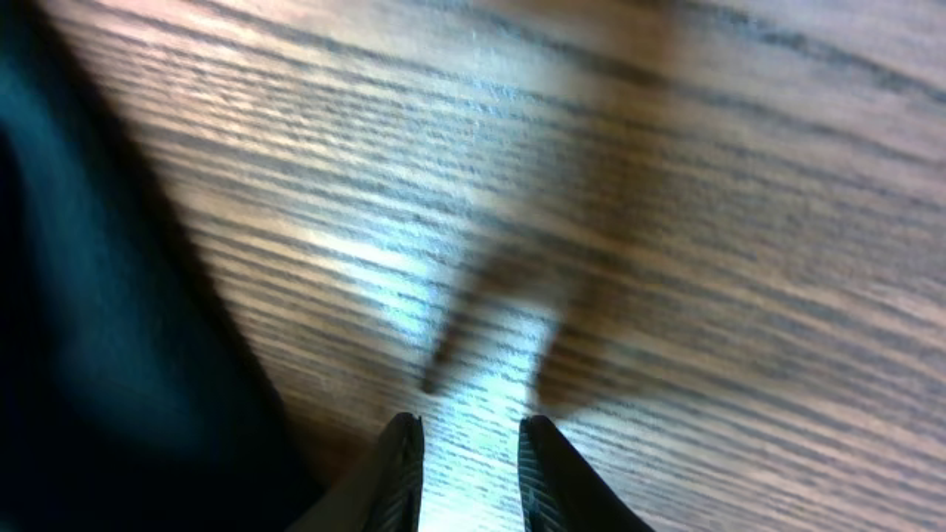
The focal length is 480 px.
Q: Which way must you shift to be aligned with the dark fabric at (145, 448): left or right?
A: left
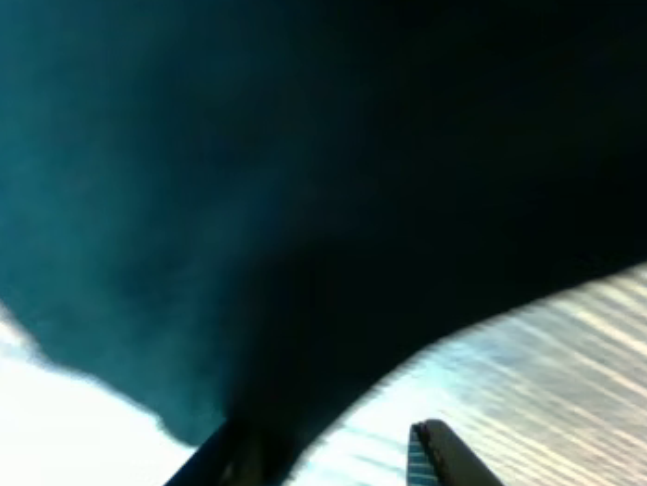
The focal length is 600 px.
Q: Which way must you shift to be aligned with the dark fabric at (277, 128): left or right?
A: left
